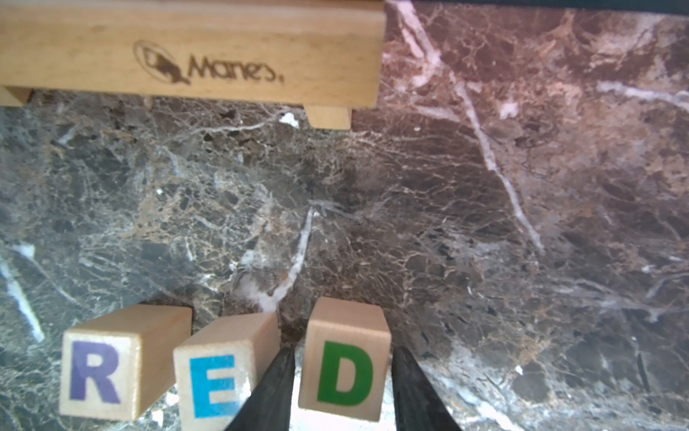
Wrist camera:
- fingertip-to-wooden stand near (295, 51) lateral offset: left by 1 cm
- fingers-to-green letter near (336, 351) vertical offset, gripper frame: up by 1 cm
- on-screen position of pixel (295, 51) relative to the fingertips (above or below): above
